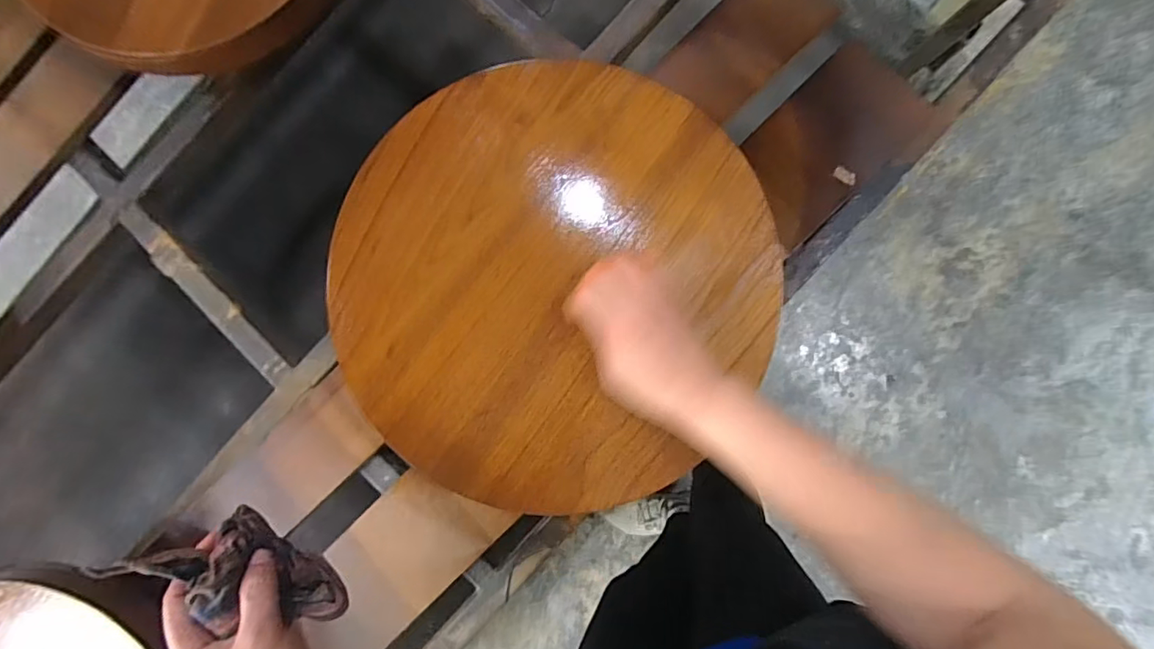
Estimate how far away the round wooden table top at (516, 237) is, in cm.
48.1
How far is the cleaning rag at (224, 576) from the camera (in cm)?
40.5
